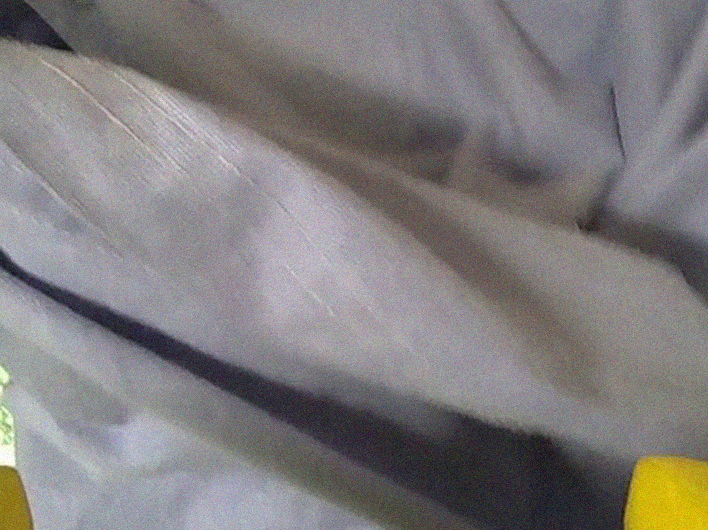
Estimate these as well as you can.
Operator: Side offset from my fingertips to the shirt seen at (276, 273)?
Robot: Left: 0.8 centimetres.
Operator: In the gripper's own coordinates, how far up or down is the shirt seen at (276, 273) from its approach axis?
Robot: Up: 1.5 centimetres.
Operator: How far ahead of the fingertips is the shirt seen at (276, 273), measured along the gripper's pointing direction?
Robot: About 3.1 centimetres.
